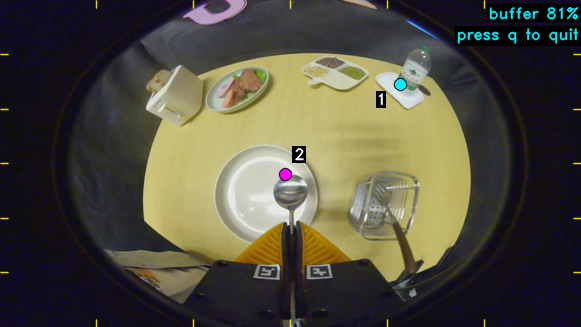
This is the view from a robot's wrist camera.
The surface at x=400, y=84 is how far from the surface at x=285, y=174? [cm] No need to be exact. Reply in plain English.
Taking depth into account, the surface at x=285, y=174 and the surface at x=400, y=84 are 40 centimetres apart.
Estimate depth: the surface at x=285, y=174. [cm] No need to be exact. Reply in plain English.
The camera is separated from the surface at x=285, y=174 by 28 centimetres.
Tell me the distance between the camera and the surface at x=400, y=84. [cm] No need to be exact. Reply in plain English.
The depth at the surface at x=400, y=84 is 25 centimetres.
